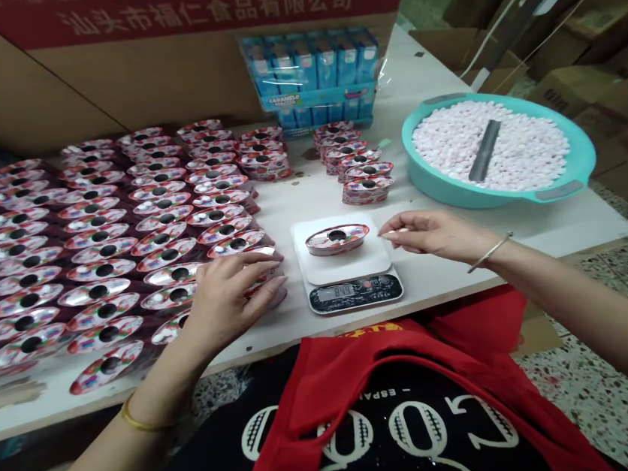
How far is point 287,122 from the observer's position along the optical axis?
1.596ft

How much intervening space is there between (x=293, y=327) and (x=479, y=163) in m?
0.45

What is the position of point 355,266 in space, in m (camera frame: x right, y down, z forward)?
(0.066, 0.065, 0.361)

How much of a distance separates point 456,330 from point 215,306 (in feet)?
1.30

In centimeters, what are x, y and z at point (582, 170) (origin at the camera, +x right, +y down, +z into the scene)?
(43.0, -13.6, 33.3)

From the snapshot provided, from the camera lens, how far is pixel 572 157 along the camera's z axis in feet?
1.16

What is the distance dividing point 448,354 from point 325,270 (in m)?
0.22

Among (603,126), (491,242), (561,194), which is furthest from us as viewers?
(603,126)

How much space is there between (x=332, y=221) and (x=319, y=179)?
0.478ft

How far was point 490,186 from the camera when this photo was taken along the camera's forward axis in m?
0.35

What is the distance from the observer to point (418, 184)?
1.441ft

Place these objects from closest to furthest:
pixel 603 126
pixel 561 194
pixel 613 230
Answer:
1. pixel 561 194
2. pixel 613 230
3. pixel 603 126

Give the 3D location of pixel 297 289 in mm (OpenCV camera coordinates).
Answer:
(-24, 116, 387)

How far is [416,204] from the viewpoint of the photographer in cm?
43.2

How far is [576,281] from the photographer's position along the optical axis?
16.8 cm

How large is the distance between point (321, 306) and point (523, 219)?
417 millimetres

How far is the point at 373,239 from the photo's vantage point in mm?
374

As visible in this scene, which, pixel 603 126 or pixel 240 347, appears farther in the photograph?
pixel 603 126

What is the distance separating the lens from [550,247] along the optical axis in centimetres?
37.4

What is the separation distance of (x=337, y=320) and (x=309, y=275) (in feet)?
0.33

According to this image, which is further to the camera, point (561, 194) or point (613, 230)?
point (613, 230)

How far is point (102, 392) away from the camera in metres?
0.35
